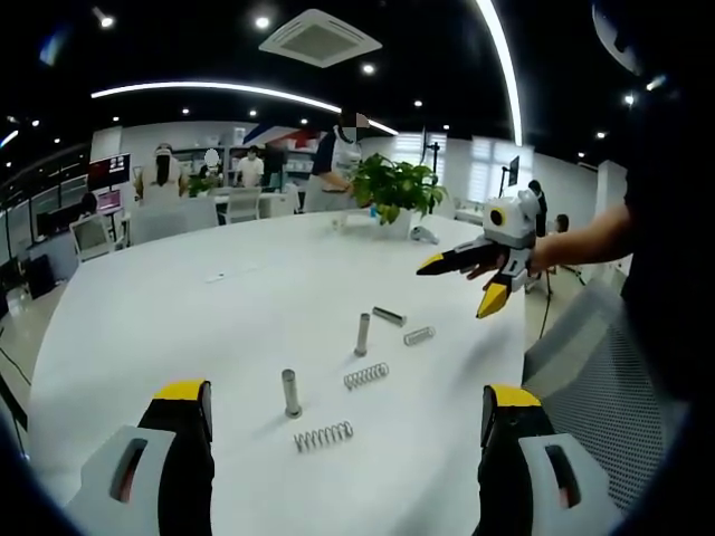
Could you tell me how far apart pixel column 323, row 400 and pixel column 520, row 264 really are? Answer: about 279 millimeters
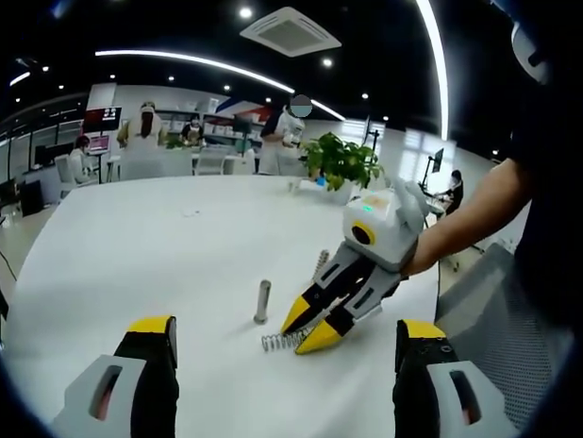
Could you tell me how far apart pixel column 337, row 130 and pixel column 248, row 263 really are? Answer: about 5647 millimeters
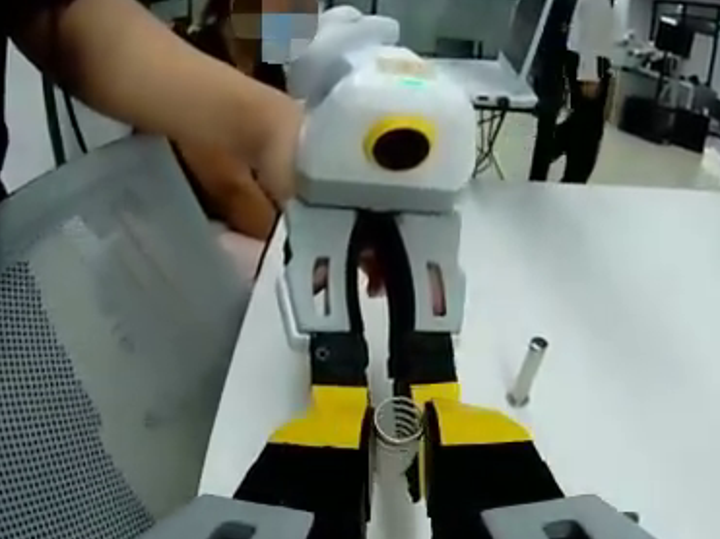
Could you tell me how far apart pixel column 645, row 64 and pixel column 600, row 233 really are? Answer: about 5309 millimeters
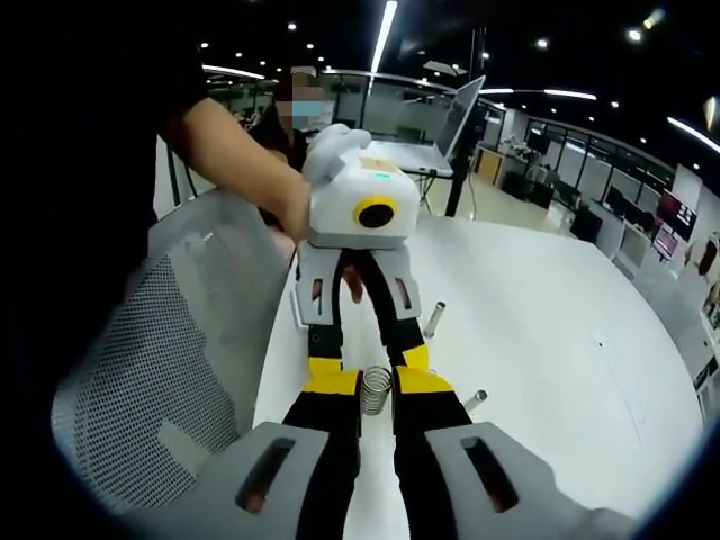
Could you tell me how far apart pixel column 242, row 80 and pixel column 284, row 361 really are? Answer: about 6270 millimeters
